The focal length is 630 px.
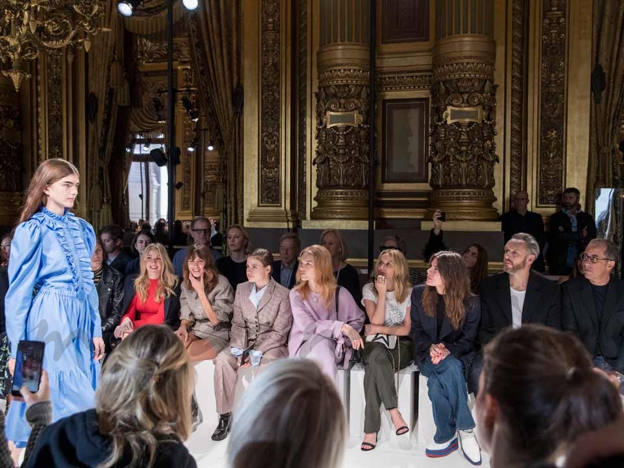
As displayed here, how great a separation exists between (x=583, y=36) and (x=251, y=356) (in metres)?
5.85

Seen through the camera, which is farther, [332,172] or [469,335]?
[332,172]

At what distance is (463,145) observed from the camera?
274 inches

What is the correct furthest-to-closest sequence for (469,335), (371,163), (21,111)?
(21,111) → (371,163) → (469,335)

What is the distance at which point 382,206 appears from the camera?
26.5 feet

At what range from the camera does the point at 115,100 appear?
1010 cm

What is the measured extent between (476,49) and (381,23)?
149 centimetres

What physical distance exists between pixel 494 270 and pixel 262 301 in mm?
3535

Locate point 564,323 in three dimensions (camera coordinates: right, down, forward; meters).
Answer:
(1.57, 0.56, 3.96)

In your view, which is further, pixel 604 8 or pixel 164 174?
pixel 164 174

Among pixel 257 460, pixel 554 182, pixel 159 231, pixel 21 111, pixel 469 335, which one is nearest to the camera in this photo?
pixel 257 460

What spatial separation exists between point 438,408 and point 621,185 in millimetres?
6788

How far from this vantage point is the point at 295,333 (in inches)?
164

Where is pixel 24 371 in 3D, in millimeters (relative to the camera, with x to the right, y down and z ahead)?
(-873, 417, 1919)

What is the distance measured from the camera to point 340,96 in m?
7.54

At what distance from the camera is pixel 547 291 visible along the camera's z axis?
3.98 metres

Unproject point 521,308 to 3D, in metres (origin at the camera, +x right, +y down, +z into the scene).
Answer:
(1.33, 0.47, 4.02)

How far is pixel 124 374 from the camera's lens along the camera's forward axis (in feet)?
5.42

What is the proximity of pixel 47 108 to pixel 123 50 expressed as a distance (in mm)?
1526

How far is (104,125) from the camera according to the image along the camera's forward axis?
10.1 metres

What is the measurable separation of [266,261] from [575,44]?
528cm

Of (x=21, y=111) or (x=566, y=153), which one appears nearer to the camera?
(x=566, y=153)

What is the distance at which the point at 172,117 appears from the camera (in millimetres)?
5909
